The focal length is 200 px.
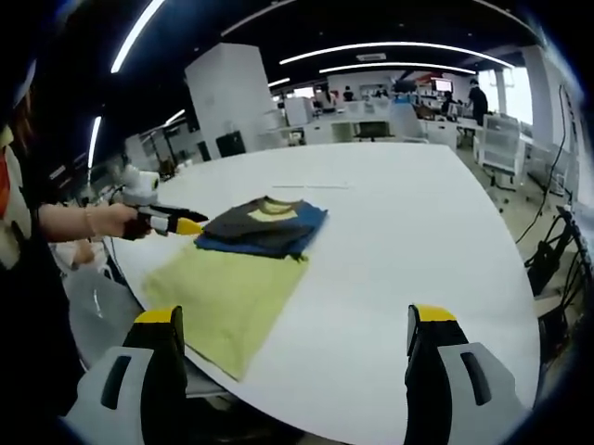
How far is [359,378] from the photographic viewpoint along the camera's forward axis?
0.17 m

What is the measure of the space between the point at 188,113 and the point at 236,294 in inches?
158.39

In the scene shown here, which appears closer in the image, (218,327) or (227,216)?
(218,327)

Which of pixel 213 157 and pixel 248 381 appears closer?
pixel 248 381

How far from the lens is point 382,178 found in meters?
0.58

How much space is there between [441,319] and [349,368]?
0.17 metres

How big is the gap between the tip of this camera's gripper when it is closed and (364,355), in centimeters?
14.6

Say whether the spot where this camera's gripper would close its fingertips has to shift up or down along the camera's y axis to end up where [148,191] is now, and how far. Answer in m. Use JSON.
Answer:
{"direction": "up", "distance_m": 0.112}

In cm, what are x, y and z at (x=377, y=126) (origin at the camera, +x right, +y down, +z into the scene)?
(135.5, -156.8, 274.7)

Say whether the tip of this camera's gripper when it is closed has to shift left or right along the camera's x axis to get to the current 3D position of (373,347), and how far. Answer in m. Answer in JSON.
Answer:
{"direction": "right", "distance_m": 0.088}

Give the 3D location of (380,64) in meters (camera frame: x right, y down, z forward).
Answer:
(2.662, -4.863, 4.145)

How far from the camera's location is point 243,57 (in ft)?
8.11

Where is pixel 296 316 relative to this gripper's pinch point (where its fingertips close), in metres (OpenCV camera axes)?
(-0.008, 0.084, 0.138)

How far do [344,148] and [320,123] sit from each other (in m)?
1.56

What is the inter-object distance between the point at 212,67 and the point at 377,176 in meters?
3.43

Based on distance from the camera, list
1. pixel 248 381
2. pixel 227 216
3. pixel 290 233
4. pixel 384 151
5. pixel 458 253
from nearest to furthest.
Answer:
pixel 248 381, pixel 458 253, pixel 290 233, pixel 227 216, pixel 384 151

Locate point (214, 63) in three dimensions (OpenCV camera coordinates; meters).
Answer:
(-1.325, -2.648, 2.274)

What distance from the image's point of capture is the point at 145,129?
384.7cm

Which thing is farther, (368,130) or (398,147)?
(368,130)

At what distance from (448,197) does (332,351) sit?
48.4 cm

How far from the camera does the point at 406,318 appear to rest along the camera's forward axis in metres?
0.21

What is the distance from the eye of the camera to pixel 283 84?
5.06 m

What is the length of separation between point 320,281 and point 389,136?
325.0cm

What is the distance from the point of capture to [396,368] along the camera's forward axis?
6.35 inches

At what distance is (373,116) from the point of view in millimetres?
2023

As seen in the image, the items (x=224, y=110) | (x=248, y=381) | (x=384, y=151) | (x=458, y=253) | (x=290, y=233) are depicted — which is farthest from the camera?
(x=224, y=110)

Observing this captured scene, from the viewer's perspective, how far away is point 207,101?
2723 millimetres
